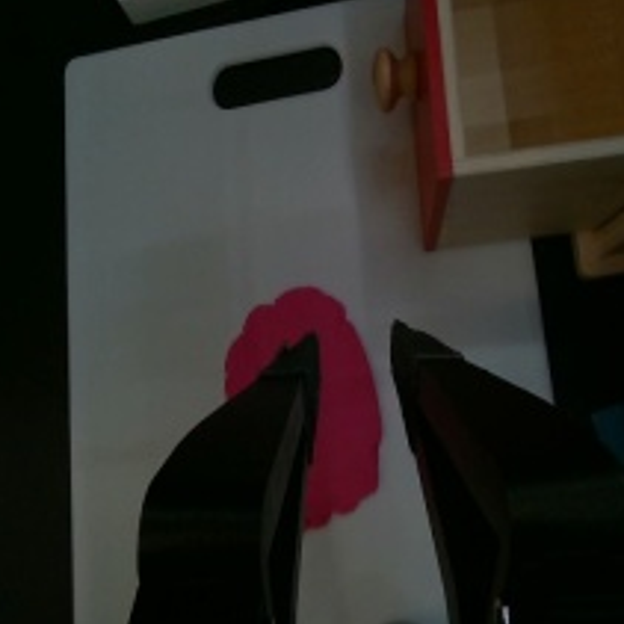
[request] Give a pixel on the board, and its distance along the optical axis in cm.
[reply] (x=161, y=276), 30.0 cm
